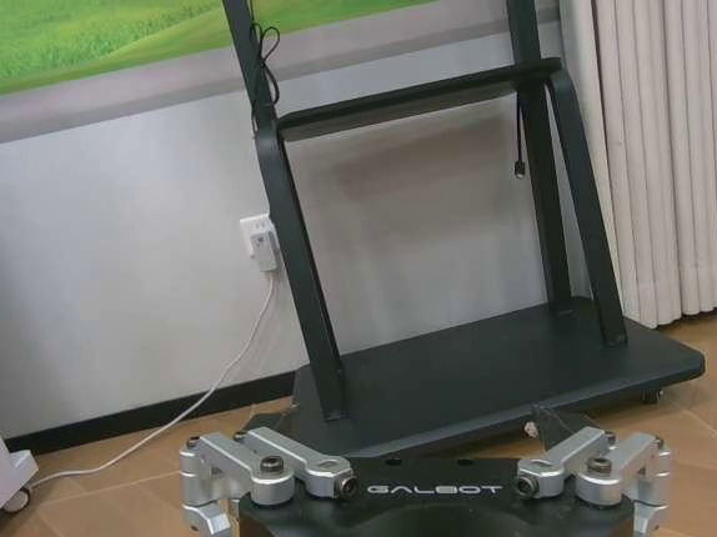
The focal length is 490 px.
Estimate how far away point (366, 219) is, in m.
1.104
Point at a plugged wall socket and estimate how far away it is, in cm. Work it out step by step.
Pixel: (259, 234)
Opposite edges: (254, 216), (269, 271)
Span in pixels = √((269 − 254)² + (271 − 216)²) = 57 px
Real span ≈ 12.6 cm
Depth = focal length × real span / span in pixels = 490 × 12.6 / 57 = 108.3 cm
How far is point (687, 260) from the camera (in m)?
1.045
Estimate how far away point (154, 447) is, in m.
1.083
